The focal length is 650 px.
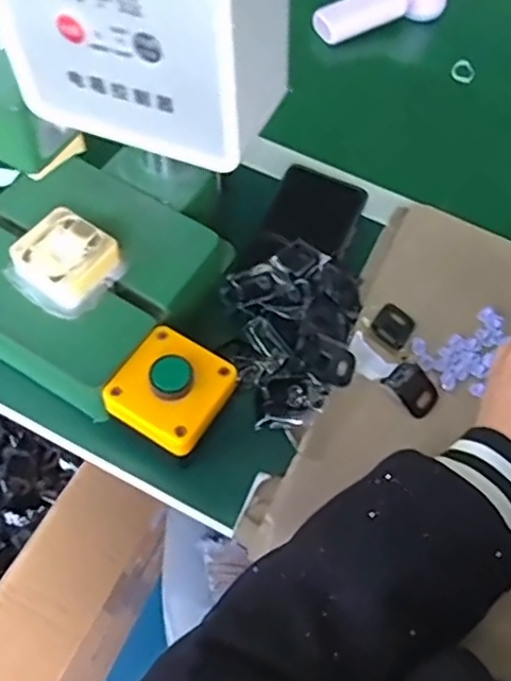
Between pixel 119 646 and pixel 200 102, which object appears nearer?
pixel 200 102

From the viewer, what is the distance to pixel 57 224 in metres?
0.458

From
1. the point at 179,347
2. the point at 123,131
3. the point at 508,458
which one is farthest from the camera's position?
the point at 179,347

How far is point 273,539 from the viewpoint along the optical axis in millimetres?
440

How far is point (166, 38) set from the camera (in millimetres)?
195

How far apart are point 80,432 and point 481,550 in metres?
0.274

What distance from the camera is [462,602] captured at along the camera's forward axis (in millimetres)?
362

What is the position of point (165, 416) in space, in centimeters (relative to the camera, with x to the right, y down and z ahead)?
(-5.7, 4.8, 42.4)

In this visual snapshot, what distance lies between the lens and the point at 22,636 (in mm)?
605

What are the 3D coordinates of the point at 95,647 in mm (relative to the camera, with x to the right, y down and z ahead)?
(-221, 423, 943)

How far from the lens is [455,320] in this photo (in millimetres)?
536

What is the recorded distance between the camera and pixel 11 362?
0.493m

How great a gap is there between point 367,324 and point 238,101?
0.315 metres

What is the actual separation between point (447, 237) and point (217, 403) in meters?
0.267

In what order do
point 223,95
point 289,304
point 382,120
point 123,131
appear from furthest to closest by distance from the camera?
1. point 382,120
2. point 289,304
3. point 123,131
4. point 223,95

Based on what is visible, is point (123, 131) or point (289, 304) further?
point (289, 304)

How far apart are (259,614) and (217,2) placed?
1.016ft

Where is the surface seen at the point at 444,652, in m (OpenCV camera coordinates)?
(0.098, 0.161, 0.348)

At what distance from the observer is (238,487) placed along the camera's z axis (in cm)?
45.9

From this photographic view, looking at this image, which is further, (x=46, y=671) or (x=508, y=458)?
(x=46, y=671)

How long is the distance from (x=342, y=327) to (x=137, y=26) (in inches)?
13.49

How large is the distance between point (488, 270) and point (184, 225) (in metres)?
0.260

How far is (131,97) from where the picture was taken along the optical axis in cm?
22.0
